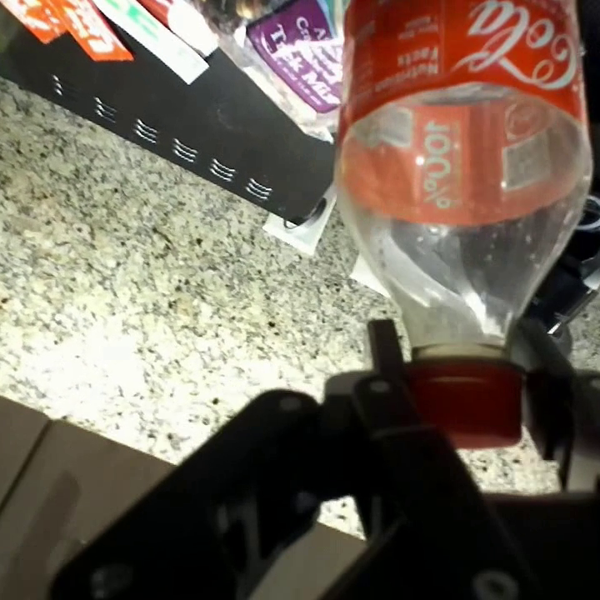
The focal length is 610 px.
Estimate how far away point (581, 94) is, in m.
0.162
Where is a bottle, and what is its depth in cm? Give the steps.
Position in the image: (464, 167)
Edges: (347, 225), (577, 225)
Size in the image = 577 - 347 = 230 px
Physical size ≈ 6.0 cm
Distance = focal length × physical size / size in the image = 610 × 6.0 / 230 = 15.9 cm
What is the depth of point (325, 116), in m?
0.418
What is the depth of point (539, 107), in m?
0.147
